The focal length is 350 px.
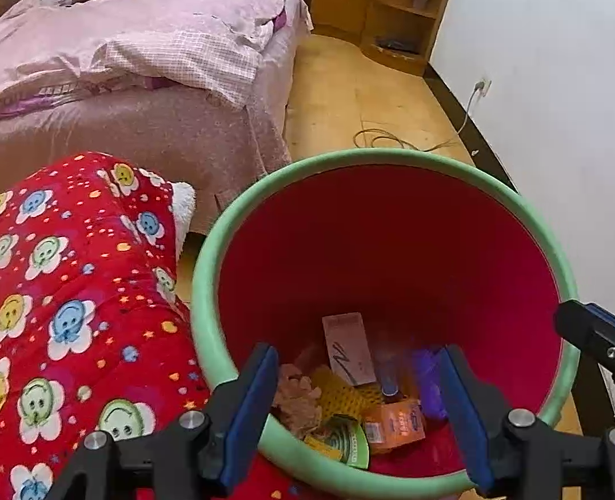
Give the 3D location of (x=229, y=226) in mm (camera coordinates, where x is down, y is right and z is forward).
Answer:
(-14, -47, 206)

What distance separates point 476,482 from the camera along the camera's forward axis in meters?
0.062

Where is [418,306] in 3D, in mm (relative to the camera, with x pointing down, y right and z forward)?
(62, 120, 368)

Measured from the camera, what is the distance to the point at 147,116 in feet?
1.980

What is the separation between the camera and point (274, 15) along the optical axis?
3.315 ft

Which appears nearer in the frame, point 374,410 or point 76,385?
point 76,385

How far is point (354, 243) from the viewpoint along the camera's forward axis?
321 mm

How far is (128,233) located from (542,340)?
302mm

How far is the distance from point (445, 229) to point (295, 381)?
0.711 ft

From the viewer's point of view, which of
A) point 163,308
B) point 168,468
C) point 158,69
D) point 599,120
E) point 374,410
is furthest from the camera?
point 599,120

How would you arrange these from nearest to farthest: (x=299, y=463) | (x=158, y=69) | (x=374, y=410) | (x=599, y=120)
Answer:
(x=299, y=463) → (x=374, y=410) → (x=158, y=69) → (x=599, y=120)

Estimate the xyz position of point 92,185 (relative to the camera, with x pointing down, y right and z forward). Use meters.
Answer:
(-0.054, -0.184, 0.254)

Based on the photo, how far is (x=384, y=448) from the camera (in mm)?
326

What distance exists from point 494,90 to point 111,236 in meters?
1.510

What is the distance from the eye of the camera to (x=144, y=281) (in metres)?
0.200

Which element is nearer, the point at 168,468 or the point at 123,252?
the point at 168,468

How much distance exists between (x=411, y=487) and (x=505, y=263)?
19.9cm

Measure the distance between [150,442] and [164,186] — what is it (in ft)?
1.195

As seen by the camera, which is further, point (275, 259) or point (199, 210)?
point (199, 210)

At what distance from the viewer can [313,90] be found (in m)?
1.705

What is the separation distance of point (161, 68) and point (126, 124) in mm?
134

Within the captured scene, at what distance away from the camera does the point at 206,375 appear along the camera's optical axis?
151mm

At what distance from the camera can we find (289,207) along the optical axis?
0.255 metres
